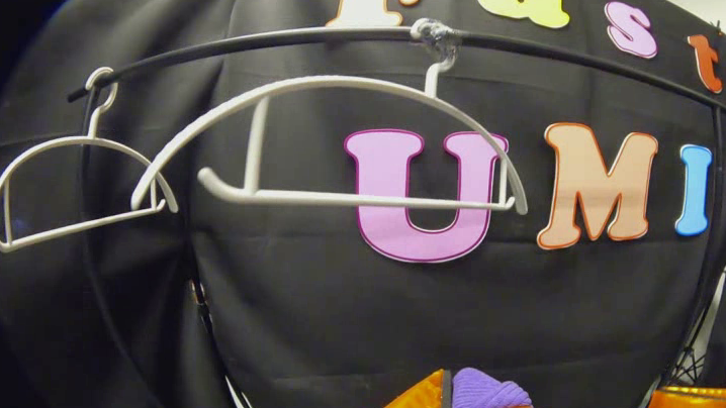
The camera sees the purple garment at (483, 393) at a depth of 9.8cm.
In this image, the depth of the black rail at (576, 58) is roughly 24.3cm.
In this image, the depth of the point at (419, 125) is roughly 58.9cm.
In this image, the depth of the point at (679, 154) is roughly 50.1cm.
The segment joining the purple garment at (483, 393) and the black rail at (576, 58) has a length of 33.8cm.
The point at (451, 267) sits 58.1cm from the camera.
